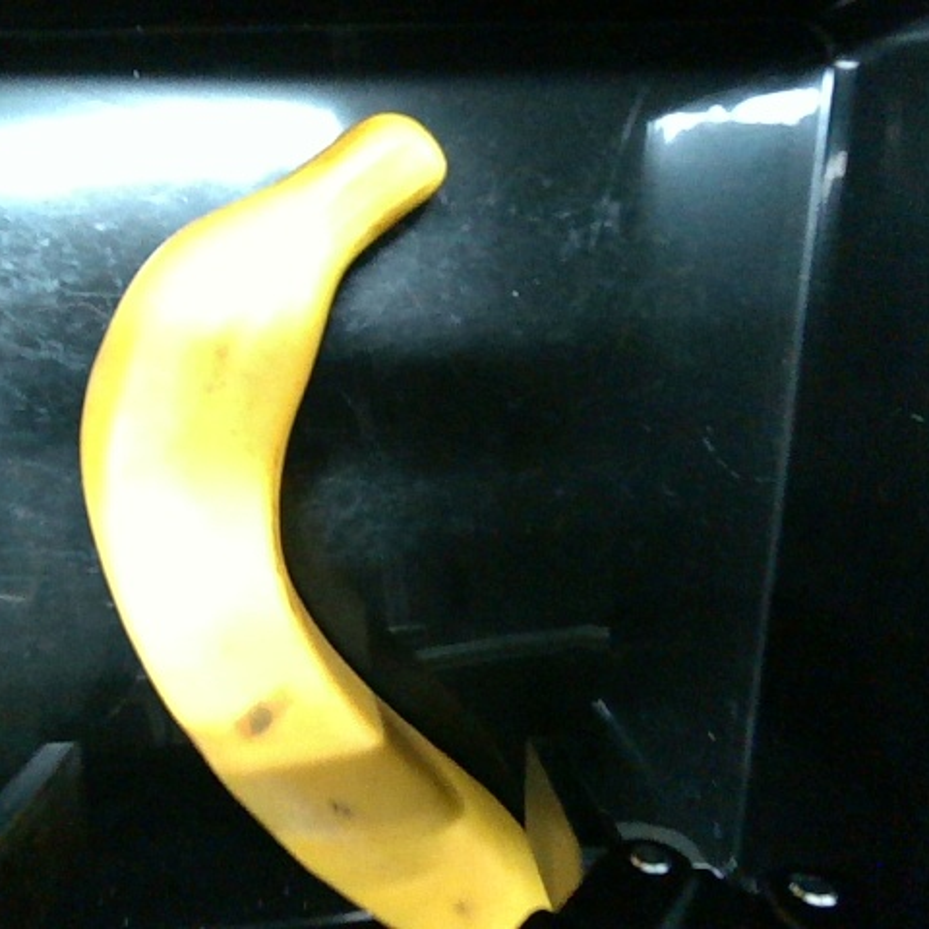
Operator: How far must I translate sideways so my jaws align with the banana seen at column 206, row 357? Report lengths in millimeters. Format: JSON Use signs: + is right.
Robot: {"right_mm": -16}
